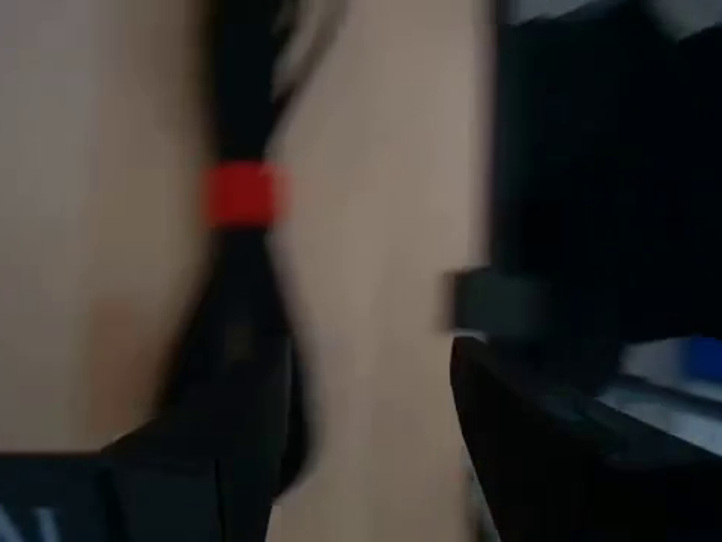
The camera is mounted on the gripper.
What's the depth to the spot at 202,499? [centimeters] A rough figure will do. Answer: Maybe 5 cm.
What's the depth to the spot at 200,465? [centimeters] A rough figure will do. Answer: Maybe 5 cm.
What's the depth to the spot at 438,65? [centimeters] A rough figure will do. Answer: Maybe 22 cm.
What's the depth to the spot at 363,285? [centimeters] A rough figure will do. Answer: Maybe 19 cm.
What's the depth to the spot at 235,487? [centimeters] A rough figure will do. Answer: Maybe 7 cm.
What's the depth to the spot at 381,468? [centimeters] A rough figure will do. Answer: Maybe 20 cm.
